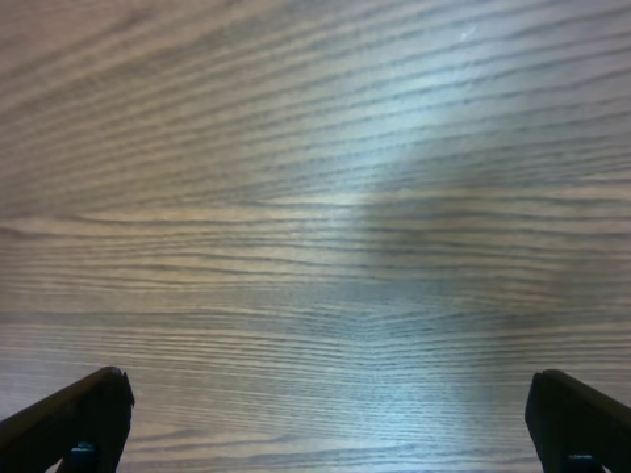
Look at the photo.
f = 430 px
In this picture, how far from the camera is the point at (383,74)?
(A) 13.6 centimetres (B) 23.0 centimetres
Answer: (B) 23.0 centimetres
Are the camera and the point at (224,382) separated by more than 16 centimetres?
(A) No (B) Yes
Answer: (B) Yes
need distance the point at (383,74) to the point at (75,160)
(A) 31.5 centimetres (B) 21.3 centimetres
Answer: (B) 21.3 centimetres
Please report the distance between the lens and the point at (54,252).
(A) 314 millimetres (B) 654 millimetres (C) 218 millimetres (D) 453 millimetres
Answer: (A) 314 millimetres
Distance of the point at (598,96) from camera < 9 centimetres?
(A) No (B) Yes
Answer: (A) No
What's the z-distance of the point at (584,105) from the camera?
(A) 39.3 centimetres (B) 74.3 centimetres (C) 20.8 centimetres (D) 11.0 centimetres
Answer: (C) 20.8 centimetres
